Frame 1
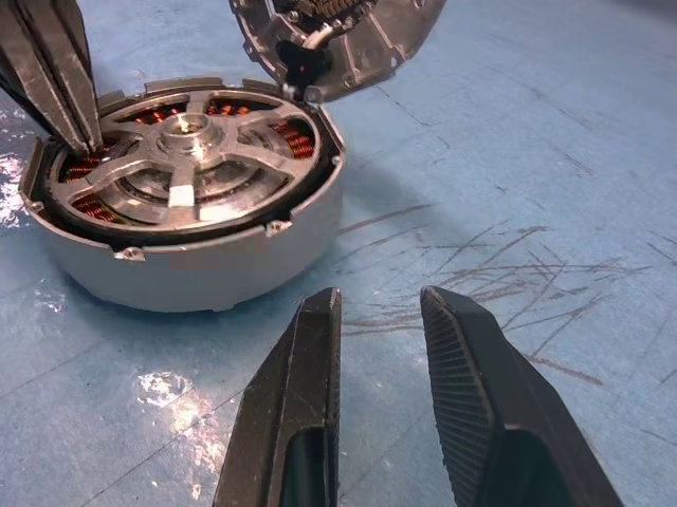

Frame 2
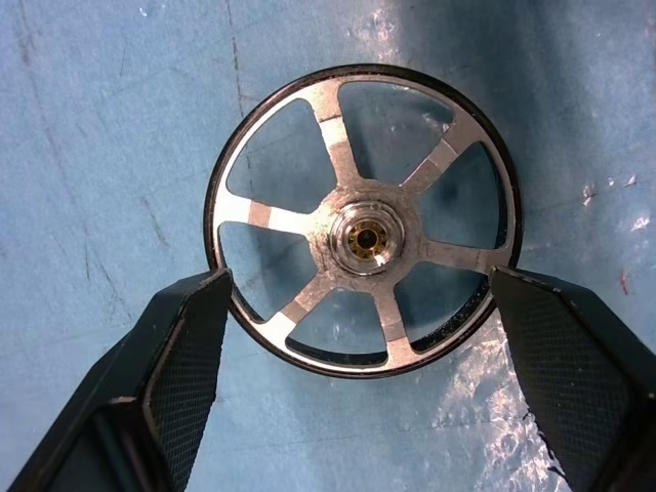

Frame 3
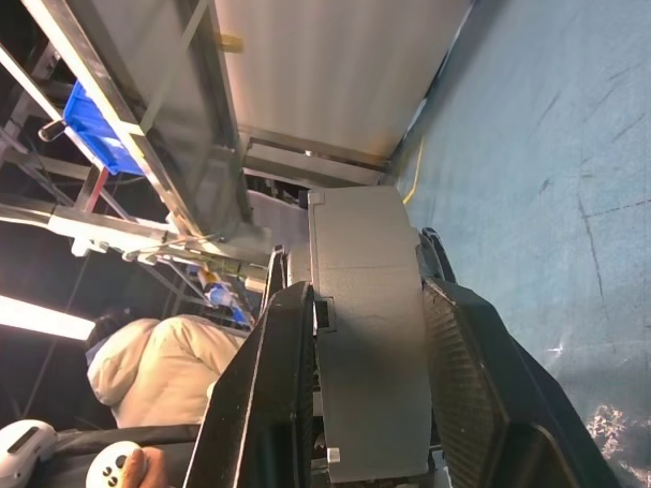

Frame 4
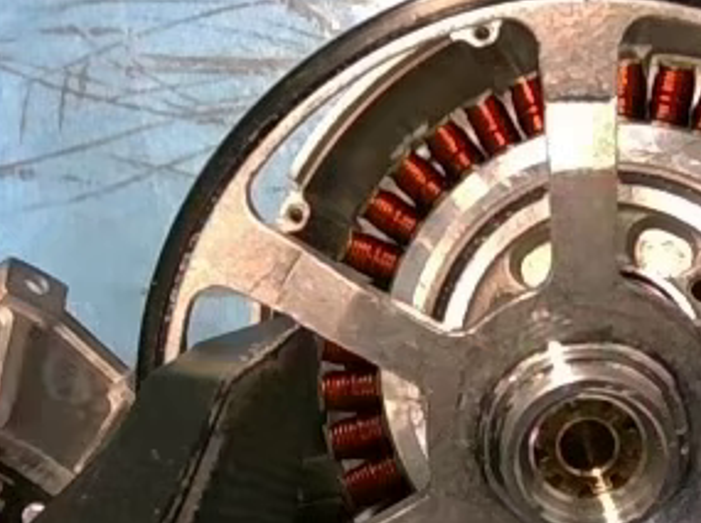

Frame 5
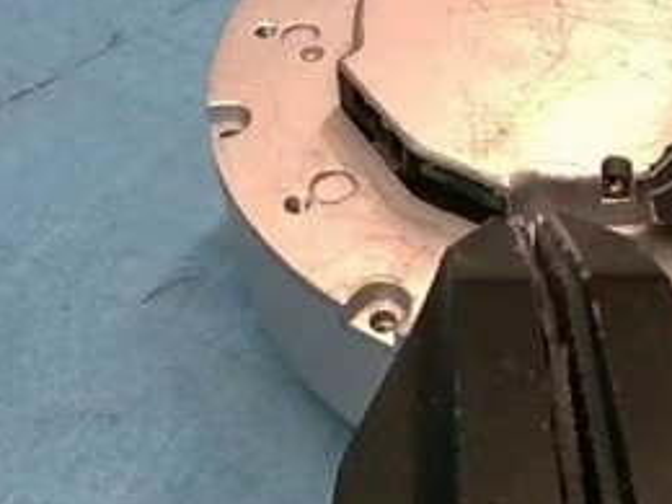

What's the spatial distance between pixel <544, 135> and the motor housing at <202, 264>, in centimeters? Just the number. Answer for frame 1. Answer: 19.6
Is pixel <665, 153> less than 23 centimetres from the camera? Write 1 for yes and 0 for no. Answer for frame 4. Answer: 1
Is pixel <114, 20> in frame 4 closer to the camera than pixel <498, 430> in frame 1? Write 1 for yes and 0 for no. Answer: 0
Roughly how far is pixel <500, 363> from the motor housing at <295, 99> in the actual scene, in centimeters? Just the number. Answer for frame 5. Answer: 6.6
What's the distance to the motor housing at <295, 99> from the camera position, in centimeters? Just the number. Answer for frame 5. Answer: 13.0
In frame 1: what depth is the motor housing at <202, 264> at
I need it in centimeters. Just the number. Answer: 10.8
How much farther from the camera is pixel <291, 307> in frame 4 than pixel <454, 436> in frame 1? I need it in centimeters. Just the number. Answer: 2.5
